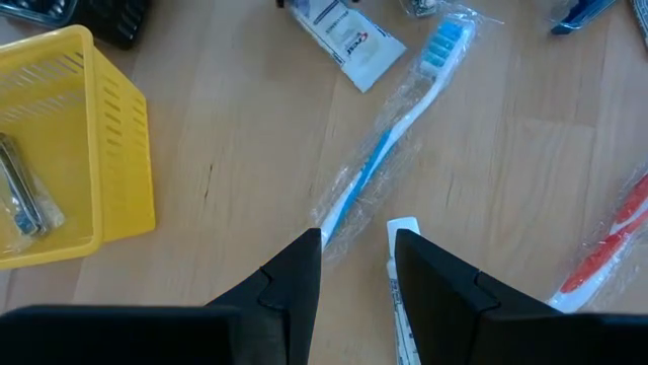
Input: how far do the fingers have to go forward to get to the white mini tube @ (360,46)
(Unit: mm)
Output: Along the gripper's pointing direction, the white mini tube @ (360,46) lies ahead of the fingertips by 110 millimetres.
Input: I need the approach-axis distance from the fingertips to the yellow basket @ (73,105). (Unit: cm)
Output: Along where the gripper points, the separation between its tips and the yellow basket @ (73,105) is 11.6 centimetres.
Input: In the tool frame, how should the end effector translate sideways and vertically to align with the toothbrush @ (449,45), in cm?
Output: In the end effector's frame, pointing the fingers straight at the toothbrush @ (449,45) calls for a shift of 5.9 centimetres right and 6.7 centimetres up.
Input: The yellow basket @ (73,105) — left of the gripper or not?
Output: Yes
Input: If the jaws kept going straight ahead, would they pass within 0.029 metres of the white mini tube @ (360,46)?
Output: No
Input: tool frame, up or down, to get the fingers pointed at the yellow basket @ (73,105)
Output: In the end effector's frame, the vertical direction toward the yellow basket @ (73,105) is up.
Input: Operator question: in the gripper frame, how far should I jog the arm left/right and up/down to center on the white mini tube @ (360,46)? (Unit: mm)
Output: The sideways and vertical offset from the gripper's axis to the white mini tube @ (360,46) is 9 millimetres right and 67 millimetres up.
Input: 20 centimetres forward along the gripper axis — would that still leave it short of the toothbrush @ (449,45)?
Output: No
